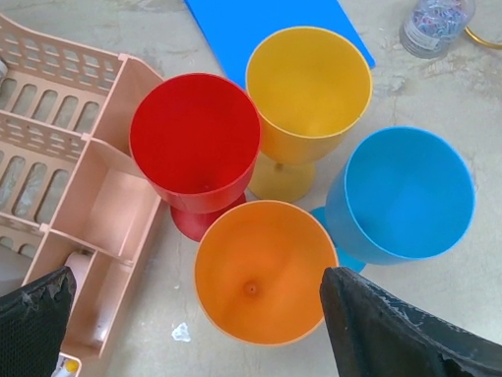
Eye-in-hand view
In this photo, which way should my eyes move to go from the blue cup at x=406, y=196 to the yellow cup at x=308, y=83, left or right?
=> Left.
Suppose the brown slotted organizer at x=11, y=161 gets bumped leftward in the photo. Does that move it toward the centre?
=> No.
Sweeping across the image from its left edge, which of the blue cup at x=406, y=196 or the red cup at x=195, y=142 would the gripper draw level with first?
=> The red cup.
